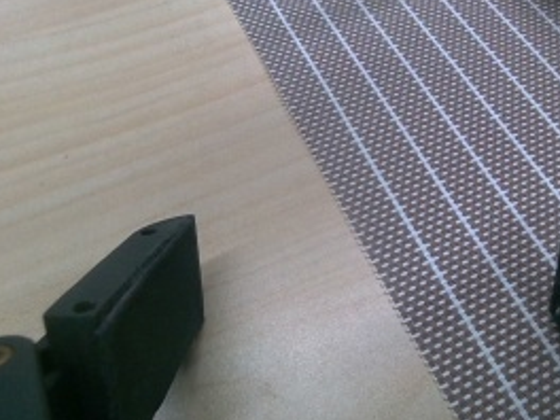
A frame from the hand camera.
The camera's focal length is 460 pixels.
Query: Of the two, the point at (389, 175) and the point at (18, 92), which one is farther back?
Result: The point at (18, 92), by depth.
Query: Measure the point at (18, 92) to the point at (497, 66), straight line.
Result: I get 0.140 meters.
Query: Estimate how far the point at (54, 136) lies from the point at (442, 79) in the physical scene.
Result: Around 0.110 meters, point to point.
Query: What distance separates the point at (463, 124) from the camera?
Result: Maybe 0.122 meters.
